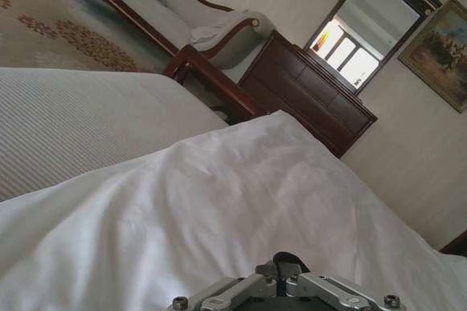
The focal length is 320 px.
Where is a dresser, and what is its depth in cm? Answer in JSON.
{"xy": [286, 80], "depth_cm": 277.5}
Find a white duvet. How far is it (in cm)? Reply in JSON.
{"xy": [100, 247], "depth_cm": 29.1}
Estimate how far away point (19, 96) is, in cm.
65.1
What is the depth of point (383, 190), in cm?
335.5
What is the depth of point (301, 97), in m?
2.796
